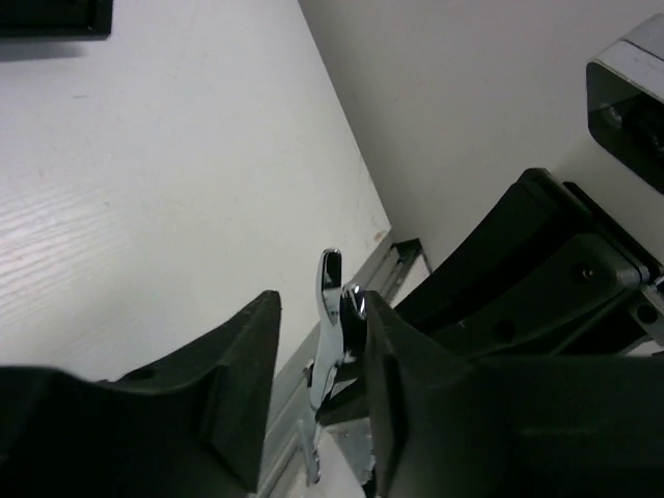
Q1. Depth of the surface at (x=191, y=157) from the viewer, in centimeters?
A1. Around 34.9 centimeters

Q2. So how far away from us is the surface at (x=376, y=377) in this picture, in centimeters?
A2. Around 9.8 centimeters

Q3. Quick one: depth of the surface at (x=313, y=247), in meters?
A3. Around 0.476 meters

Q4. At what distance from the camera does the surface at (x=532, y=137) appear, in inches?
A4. Around 23.4 inches

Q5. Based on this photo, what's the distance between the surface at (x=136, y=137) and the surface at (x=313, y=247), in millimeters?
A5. Around 226 millimeters

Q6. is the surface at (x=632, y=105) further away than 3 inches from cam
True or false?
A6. True

